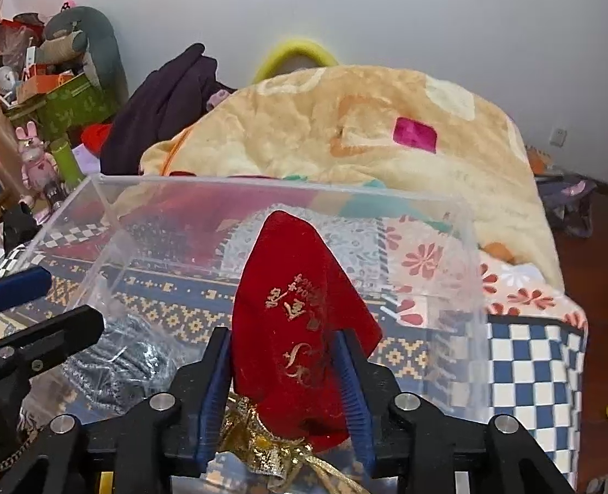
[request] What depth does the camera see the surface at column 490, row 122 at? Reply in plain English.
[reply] From where the picture was taken, the surface at column 490, row 122 is about 59.7 cm away.
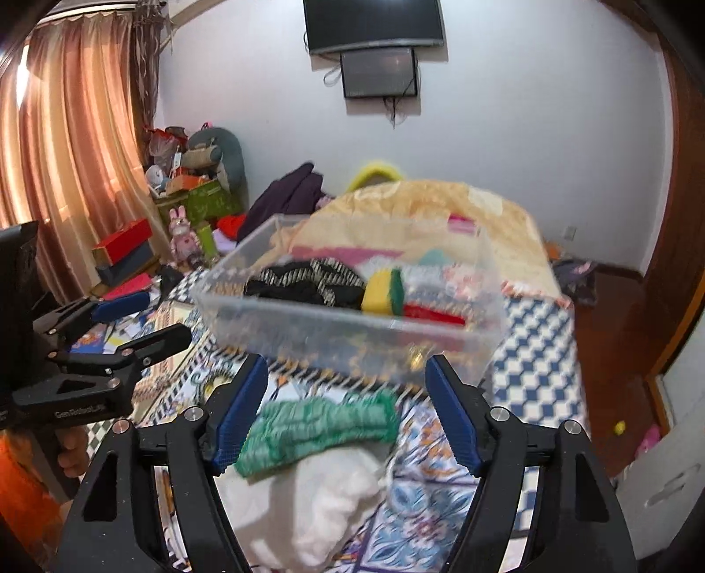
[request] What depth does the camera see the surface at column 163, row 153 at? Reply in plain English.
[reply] From where the picture was taken, the surface at column 163, row 153 is about 145.9 cm away.
